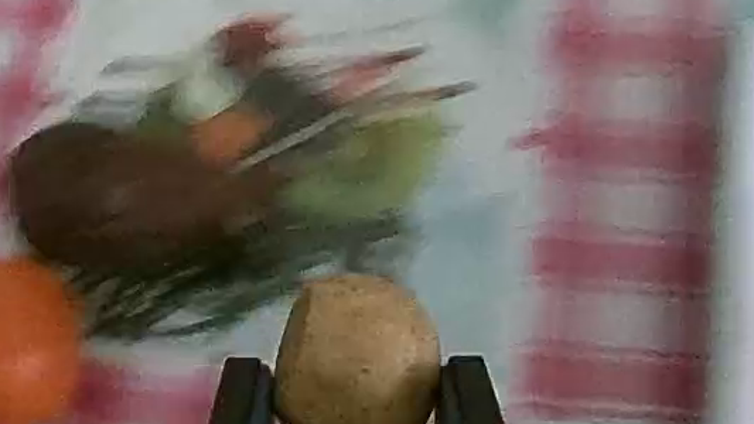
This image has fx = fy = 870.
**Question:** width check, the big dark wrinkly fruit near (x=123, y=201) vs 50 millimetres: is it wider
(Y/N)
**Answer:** N

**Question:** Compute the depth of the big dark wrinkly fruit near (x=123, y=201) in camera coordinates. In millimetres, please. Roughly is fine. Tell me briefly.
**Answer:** Close to 170 millimetres.

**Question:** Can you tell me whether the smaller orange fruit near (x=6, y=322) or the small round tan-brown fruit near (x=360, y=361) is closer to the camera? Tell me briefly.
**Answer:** Should be the small round tan-brown fruit.

